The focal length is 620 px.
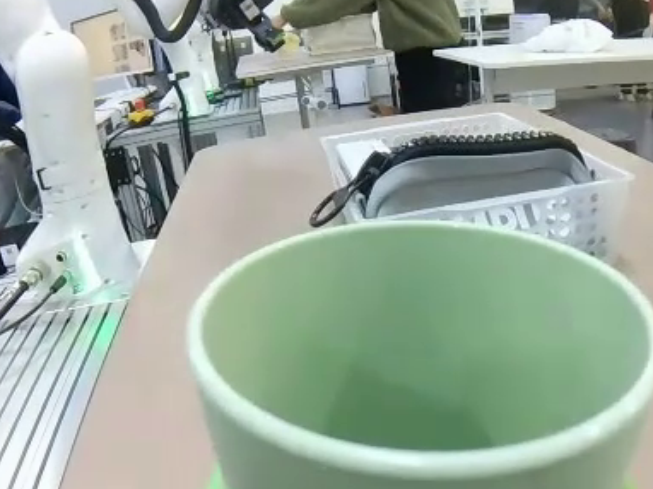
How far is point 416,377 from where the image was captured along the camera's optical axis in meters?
0.140

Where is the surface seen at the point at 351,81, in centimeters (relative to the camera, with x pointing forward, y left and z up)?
(476.7, -18.2, 128.5)

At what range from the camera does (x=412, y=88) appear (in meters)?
2.135

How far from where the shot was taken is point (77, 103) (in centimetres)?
79.8

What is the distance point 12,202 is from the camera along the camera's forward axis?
8.421 feet

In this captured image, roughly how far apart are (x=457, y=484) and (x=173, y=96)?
2494 millimetres

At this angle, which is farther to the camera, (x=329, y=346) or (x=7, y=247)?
(x=7, y=247)

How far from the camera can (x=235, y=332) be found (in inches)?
4.51

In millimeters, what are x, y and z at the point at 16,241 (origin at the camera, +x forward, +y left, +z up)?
(2057, 1126, 15)

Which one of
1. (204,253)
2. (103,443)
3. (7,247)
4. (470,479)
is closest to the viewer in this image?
(470,479)

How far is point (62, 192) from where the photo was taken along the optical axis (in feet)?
2.777

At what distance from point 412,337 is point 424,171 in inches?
12.68

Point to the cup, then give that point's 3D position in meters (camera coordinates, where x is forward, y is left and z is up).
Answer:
(424, 402), at (0.141, -0.023, -0.037)

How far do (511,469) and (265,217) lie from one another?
62.5 centimetres

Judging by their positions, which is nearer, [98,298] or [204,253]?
[204,253]

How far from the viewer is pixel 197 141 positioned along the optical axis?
2420 mm

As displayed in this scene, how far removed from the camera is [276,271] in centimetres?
12.4

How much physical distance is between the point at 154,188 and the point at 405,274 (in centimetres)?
257.3
